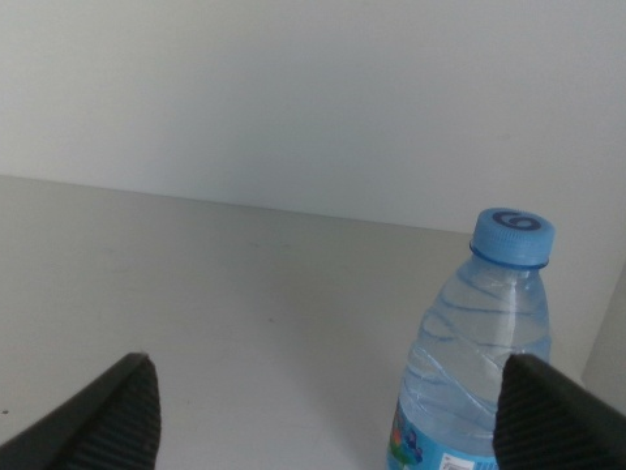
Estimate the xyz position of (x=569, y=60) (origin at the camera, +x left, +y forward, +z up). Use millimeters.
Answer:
(-244, 571, 166)

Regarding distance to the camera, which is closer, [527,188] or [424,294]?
[424,294]

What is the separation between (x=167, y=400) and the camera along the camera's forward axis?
36.0cm

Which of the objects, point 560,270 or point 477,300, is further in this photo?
point 560,270

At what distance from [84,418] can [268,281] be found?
16.67 inches

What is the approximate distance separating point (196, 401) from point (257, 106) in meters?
0.338

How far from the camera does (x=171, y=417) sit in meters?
0.349

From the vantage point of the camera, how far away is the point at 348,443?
35.0 cm

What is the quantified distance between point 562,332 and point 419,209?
0.243m

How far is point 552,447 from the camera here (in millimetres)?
96

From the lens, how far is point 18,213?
0.559 meters

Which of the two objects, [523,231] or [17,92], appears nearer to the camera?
[523,231]

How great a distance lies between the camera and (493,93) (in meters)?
0.589

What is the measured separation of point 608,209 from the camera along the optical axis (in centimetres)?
64.4

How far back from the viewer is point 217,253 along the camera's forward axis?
21.31 inches

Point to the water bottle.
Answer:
[477,359]

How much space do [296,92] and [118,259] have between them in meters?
0.242

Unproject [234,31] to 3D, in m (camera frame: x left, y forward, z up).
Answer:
(0.077, 0.573, 0.197)
